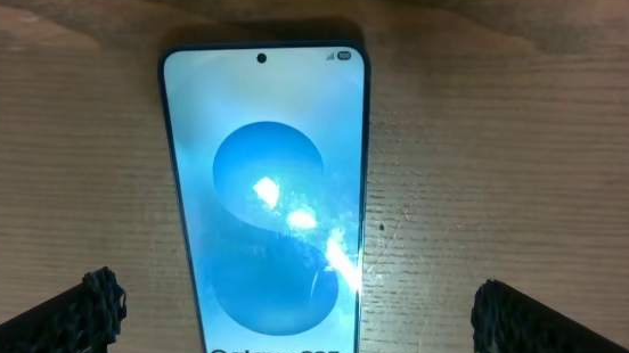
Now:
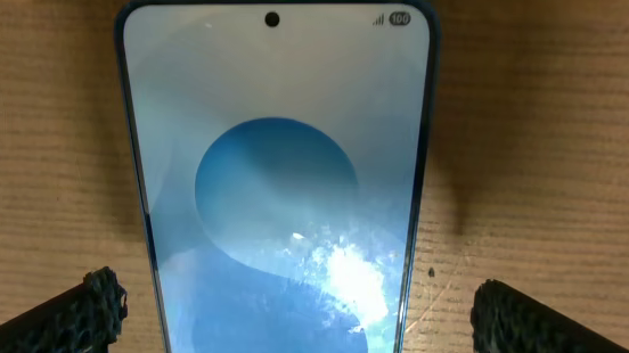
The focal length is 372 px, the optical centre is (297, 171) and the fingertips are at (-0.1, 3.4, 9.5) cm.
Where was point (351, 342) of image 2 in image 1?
[326, 278]
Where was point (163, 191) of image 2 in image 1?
[191, 173]
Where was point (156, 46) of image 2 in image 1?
[186, 76]
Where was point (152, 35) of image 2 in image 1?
[183, 70]
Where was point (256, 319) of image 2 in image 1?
[258, 263]
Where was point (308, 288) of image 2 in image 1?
[293, 239]
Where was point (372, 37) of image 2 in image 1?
[326, 68]
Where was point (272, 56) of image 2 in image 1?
[263, 81]
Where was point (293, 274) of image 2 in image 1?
[282, 229]
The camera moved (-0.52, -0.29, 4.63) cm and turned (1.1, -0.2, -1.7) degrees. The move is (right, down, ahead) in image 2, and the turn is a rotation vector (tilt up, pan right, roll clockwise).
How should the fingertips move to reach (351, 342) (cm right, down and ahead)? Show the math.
In image 1: (326, 278)
Lens distortion: small
With the camera's turn undone = (326, 278) rotated by (-1.1, 0.2, 1.7) degrees = (324, 287)
Parallax in y = 287 - 342 = -55 px
Pixels from centre = 287 - 171 = 116 px
Depth = (focal length * move down - pixels from centre * move ahead) / parallax = (372 * (-0.29) - 116 * 4.63) / (-55) = (-107.88 - 537.08) / (-55) = -644.96 / (-55) = 11.7 cm
Right of the camera = (x - centre x) * depth / focal length = (351 - 297) * 11.7 / 372 = 1.7 cm
Down from the camera = (y - centre y) * depth / focal length = (342 - 171) * 11.7 / 372 = 5.4 cm
From the fingertips = (right, down, depth) - fingertips = (1.7, 5.4, 11.7) - (-0.1, 3.4, 9.5) = (1.8, 2.0, 2.2) cm
Between the fingers? no
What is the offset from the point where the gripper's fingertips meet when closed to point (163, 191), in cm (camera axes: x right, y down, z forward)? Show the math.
In image 1: (191, 173)
Lens distortion: small
With the camera's turn undone = (191, 173) rotated by (-1.1, 0.2, 1.7) degrees = (192, 177)
Parallax in x = 192 - 163 = 29 px
Pixels from centre = 192 - 297 = -105 px
Depth = (focal length * move right - pixels from centre * move ahead) / parallax = (372 * (-0.52) - (-105) * 4.63) / 29 = (-193.44 - (-486.15)) / 29 = 292.71 / 29 = 10.1 cm
Right of the camera = (x - centre x) * depth / focal length = (163 - 297) * 10.1 / 372 = -3.6 cm
Down from the camera = (y - centre y) * depth / focal length = (191 - 171) * 10.1 / 372 = 0.5 cm
From the fingertips = (right, down, depth) - fingertips = (-3.6, 0.5, 10.1) - (-0.1, 3.4, 9.5) = (-3.5, -2.9, 0.6) cm
Between the fingers? no
